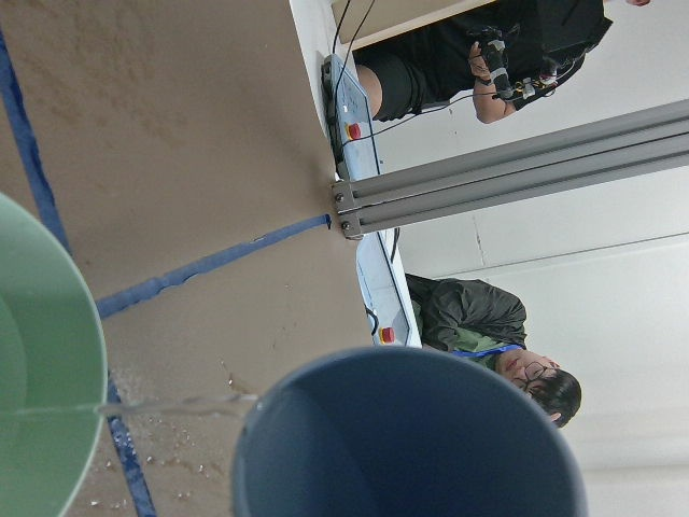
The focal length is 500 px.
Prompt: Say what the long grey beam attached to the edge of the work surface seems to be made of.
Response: Metal, probably aluminium

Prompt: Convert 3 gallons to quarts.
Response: 12 quarts

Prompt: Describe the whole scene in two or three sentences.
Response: The view is turned sideways and shows a brown work surface marked with strips of blue tape, with a blue cup-like container and a pale green bowl close to the camera. A stream of clear liquid runs between the two containers, and drops are scattered on the surface. Beyond it are a metal beam, light blue panels with red buttons, and two people in front of a white wall.

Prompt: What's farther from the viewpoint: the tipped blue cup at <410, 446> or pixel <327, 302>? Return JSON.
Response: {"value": "pixel <327, 302>"}

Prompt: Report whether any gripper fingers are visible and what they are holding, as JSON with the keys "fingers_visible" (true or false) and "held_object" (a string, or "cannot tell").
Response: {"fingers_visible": false, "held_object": "cannot tell"}

